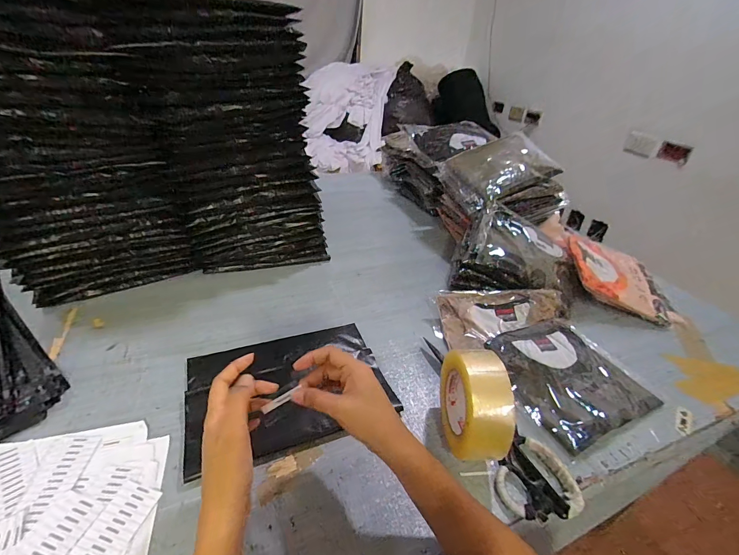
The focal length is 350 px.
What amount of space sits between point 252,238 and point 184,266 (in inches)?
5.75

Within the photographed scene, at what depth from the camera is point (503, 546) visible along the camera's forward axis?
0.321m

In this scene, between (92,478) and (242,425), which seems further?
(92,478)

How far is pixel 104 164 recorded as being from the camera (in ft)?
1.794

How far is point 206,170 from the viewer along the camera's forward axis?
62.4 cm

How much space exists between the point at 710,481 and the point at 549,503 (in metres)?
1.072

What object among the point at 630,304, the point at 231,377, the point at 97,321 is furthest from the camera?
the point at 630,304

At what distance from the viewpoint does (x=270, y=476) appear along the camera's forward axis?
0.414m

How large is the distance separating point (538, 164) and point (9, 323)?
3.635ft

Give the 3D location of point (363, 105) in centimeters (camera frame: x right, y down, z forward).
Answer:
(-3.8, -105.6, 213.6)

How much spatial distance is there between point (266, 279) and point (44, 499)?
0.450m

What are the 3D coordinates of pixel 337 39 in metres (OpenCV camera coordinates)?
(-0.207, -1.531, 2.232)

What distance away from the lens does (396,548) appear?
364 mm

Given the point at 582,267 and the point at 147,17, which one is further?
the point at 582,267

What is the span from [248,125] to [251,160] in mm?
62

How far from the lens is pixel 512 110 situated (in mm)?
2294

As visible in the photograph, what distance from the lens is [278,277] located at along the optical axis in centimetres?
74.9

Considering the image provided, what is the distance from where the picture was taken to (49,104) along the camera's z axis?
47.1cm

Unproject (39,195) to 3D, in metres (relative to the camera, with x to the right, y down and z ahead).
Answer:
(-0.488, -0.122, 0.515)

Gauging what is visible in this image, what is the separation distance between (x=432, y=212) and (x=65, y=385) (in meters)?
0.945

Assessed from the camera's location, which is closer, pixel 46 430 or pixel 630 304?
pixel 46 430

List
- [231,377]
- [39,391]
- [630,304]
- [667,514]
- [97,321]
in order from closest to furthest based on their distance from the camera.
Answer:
1. [231,377]
2. [39,391]
3. [97,321]
4. [630,304]
5. [667,514]

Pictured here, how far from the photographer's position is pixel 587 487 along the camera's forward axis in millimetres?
426
